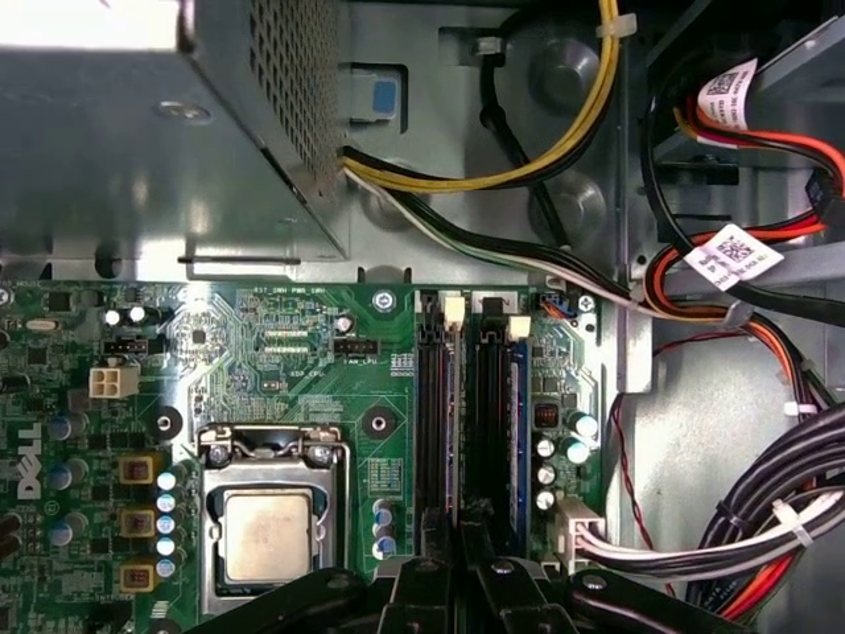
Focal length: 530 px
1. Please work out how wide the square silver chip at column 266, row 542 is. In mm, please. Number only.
31
